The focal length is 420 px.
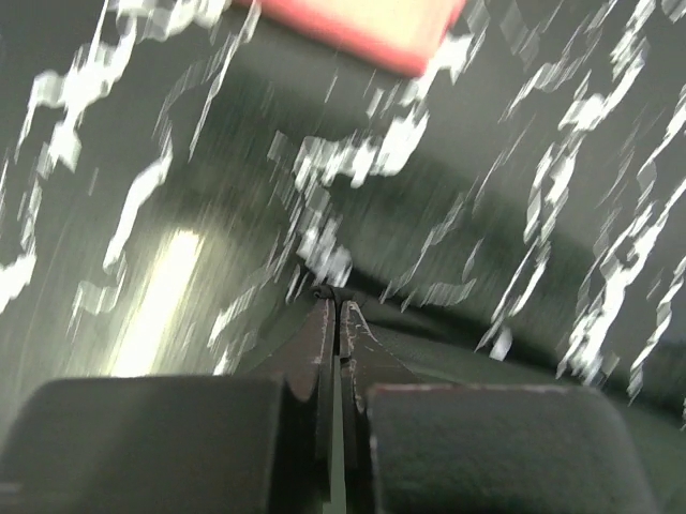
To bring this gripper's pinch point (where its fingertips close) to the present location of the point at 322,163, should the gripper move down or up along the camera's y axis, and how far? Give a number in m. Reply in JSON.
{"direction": "up", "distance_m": 0.067}

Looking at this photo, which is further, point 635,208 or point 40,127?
point 635,208

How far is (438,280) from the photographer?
21.7cm

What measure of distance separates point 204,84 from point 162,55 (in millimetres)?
22

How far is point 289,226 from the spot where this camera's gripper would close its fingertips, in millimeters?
69

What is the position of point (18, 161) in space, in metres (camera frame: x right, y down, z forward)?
(-0.142, -0.044, 0.181)

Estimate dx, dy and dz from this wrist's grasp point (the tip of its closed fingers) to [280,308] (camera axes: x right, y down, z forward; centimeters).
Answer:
(-3.0, 0.4, 5.6)

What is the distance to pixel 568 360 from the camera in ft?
0.769

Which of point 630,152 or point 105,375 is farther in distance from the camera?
point 630,152

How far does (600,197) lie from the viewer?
9.02 inches

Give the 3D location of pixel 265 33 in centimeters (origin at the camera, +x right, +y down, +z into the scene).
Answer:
(-3.7, -10.6, 19.3)

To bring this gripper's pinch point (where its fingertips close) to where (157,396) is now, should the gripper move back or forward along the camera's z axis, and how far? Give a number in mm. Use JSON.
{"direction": "back", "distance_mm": 116}

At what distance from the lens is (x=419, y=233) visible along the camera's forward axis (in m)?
0.214

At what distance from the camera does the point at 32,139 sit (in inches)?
7.12

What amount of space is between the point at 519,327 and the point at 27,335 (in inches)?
9.56

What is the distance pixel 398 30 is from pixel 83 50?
0.460 ft

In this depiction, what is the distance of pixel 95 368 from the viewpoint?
0.193m

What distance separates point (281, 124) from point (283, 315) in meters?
0.092

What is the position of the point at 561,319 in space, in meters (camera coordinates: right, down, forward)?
(0.121, 0.033, 0.231)

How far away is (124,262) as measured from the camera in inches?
7.54

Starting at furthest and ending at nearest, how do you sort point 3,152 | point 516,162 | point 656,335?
point 656,335
point 516,162
point 3,152

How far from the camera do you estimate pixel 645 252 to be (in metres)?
0.237

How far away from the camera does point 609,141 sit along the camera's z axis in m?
0.227

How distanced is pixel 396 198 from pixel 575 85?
116mm

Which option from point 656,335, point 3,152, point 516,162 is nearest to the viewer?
point 3,152

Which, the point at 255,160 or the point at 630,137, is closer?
the point at 255,160

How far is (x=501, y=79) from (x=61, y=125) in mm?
211
